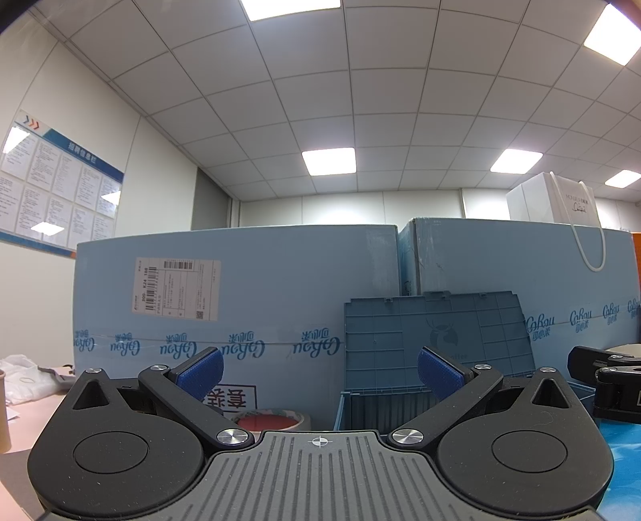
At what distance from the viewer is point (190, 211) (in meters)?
3.133

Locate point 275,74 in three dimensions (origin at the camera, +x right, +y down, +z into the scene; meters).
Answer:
(-0.345, -1.531, 1.868)

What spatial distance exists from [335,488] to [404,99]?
271.0 centimetres

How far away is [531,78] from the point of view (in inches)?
61.89

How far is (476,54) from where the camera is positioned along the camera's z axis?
149.9 centimetres

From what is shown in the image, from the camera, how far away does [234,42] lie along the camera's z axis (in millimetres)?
1489

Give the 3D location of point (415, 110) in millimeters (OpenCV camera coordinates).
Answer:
(850, -1501, 2310)

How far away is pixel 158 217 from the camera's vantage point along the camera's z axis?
253.6 cm

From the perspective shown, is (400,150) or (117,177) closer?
(117,177)

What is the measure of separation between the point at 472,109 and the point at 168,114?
9.073ft

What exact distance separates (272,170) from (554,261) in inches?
139.51

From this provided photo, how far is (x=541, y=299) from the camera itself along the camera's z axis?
1.003ft

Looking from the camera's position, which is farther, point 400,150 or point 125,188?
point 400,150

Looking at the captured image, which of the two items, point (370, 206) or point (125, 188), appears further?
point (370, 206)

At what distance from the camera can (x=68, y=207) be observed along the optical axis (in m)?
1.434

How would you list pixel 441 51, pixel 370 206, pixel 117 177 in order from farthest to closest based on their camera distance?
pixel 370 206 > pixel 117 177 > pixel 441 51

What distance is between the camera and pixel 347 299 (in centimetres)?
34.1

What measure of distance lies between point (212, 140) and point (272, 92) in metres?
0.976

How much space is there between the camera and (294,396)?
327mm

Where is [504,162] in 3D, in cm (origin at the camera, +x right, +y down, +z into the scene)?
(226.3, -142.4, 300.9)

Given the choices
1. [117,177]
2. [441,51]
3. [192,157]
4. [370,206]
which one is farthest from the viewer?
[370,206]

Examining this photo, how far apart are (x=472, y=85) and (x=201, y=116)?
238.1 centimetres

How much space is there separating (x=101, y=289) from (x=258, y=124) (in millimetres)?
2639
